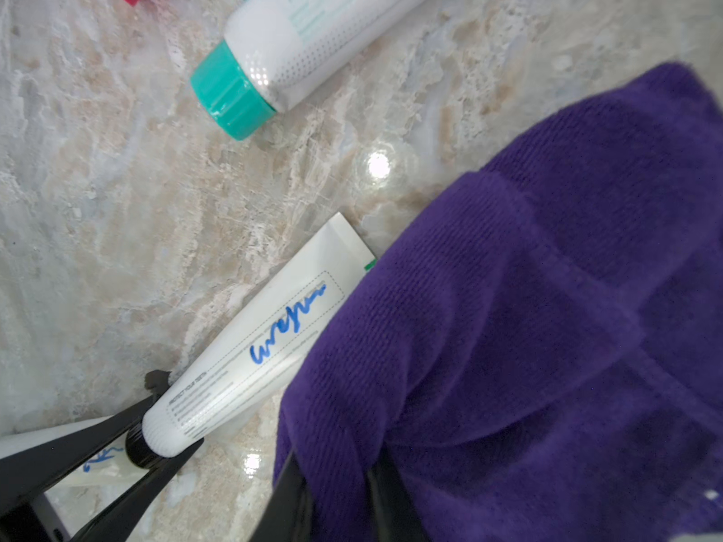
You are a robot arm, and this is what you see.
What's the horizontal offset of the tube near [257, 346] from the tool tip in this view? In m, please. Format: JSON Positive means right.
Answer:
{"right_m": -0.043}
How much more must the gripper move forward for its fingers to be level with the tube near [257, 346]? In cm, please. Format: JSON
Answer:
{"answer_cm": 5.0}
